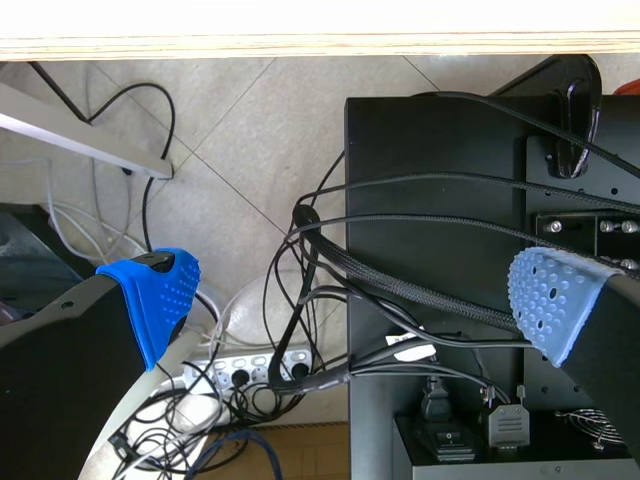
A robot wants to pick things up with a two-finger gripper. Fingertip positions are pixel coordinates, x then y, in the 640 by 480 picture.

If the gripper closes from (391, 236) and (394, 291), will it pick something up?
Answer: No

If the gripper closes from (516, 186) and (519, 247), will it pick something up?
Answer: No

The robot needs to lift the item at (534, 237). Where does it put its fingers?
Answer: [[414, 234], [417, 200]]

